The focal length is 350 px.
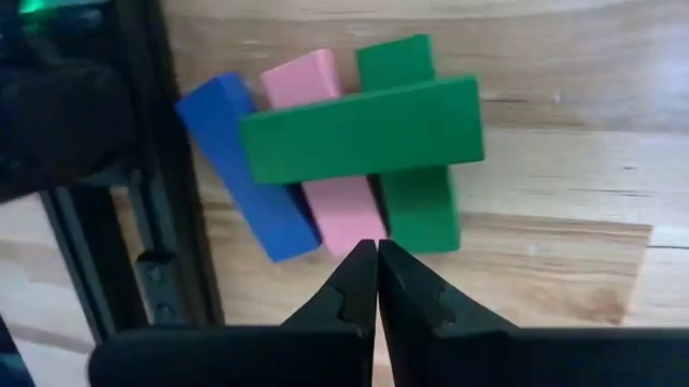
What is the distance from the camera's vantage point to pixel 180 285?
16.3 centimetres

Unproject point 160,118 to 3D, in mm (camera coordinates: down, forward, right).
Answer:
(-31, 139, -75)

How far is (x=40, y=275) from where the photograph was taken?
8.94 inches

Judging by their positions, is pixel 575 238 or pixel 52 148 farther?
pixel 575 238

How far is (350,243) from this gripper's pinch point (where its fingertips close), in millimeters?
34

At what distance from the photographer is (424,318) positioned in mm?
62

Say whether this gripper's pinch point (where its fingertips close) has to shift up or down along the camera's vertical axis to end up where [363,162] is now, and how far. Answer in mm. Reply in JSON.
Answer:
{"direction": "up", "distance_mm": 30}

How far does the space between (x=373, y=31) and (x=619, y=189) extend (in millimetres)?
102

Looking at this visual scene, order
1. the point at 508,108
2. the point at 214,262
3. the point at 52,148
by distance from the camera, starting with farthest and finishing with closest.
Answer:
the point at 214,262
the point at 508,108
the point at 52,148

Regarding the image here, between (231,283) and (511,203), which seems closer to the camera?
(511,203)

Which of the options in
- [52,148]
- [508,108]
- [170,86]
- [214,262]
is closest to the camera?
[52,148]

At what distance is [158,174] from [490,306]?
15.0 centimetres

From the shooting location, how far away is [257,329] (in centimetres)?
3.6

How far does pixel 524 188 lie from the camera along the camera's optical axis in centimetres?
12.8

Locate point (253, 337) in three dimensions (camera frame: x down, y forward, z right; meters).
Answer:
(0.014, 0.035, -0.009)

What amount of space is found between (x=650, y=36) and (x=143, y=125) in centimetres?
16.6

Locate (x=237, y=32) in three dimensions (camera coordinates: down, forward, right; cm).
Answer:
(-6.4, 13.5, -4.3)

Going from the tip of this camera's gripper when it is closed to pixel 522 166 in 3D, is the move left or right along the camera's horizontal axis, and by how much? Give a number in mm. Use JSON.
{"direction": "right", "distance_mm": 53}

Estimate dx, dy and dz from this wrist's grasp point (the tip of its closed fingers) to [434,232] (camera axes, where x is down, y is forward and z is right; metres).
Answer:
(-0.005, 0.022, 0.023)

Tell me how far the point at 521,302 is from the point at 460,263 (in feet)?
0.100

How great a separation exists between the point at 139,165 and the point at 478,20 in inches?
5.14

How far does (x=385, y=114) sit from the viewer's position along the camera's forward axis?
10.4cm

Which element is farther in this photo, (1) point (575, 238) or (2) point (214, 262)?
(2) point (214, 262)

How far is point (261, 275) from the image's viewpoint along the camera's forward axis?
0.182 metres

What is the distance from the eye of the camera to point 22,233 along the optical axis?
213mm

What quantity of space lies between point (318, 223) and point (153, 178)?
0.222 feet

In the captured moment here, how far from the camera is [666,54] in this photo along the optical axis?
0.102 m
